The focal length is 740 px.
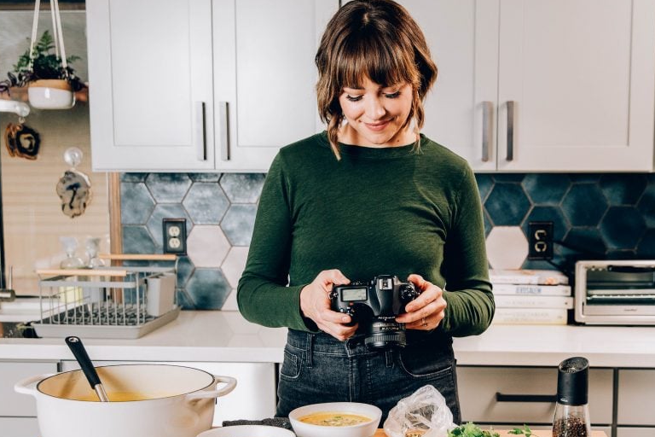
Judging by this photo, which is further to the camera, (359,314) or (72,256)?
(72,256)

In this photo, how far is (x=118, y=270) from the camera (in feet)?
7.98

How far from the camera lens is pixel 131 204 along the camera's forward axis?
9.43 ft

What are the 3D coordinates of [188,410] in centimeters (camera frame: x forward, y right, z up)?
(114, -21, -29)

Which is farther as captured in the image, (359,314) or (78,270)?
(78,270)

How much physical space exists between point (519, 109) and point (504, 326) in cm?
72

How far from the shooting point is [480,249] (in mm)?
1612

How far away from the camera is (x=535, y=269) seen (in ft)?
8.93

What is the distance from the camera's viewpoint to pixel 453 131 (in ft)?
7.84

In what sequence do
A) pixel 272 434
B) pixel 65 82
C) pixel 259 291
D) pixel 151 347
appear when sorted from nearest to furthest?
pixel 272 434 < pixel 259 291 < pixel 151 347 < pixel 65 82

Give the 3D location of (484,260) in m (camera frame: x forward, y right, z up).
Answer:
(1.61, 0.35, -0.09)

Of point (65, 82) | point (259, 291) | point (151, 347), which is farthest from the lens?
point (65, 82)

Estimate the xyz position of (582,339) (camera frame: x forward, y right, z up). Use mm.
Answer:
(2233, 788, -374)

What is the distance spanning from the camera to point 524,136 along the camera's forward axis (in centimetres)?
237

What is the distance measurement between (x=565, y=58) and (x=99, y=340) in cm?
171

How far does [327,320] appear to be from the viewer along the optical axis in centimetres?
127

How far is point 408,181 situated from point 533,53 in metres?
1.01

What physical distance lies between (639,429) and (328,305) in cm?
129

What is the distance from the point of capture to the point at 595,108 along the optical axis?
7.66 feet

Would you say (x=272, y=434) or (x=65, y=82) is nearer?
(x=272, y=434)

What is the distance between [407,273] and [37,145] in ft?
6.43

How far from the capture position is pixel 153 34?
2484mm

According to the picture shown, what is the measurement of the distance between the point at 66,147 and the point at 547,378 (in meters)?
2.01
